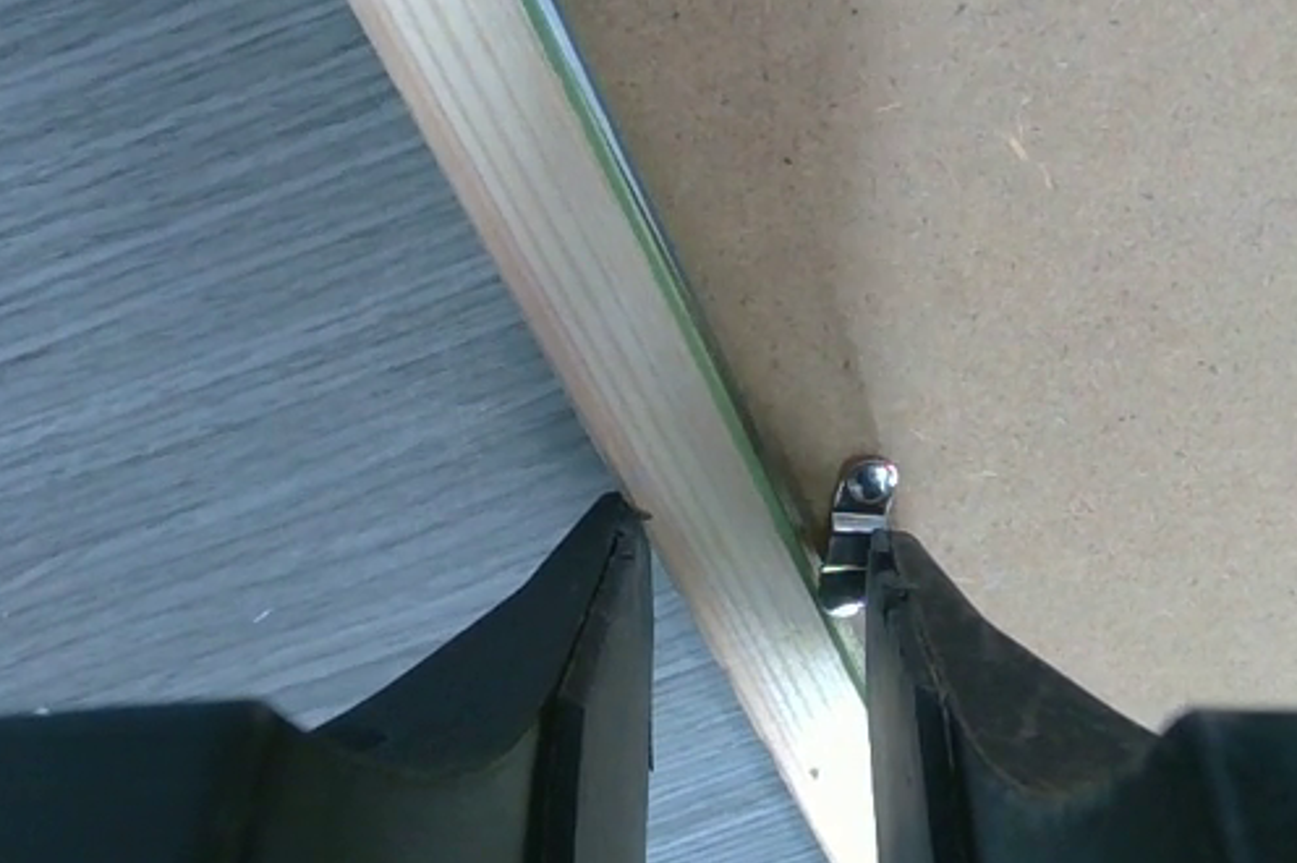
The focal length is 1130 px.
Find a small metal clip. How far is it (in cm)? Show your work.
Location: (866, 474)
Endpoints: (834, 615), (873, 458)
Span in pixels = √((873 - 834)² + (615 - 458)²) = 162 px
Actual span ≈ 2.2 cm
Distance = focal length × actual span / span in pixels = 1130 × 2.2 / 162 = 15.3 cm
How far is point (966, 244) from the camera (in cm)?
13.6
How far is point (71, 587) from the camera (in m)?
0.152
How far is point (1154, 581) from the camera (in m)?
0.166
